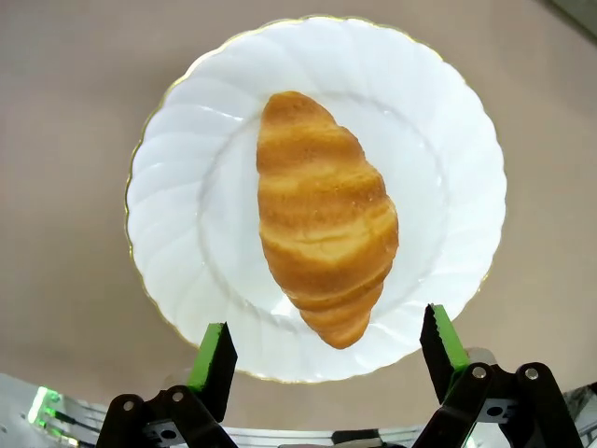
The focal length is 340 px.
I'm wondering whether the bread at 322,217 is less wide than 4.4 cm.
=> no
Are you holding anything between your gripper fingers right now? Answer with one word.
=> No
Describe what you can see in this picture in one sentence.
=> A golden-brown croissant sits on a white, scalloped plate with a gold rim on a plain brownish surface, with my black and green gripper fingers at the bottom of the view.
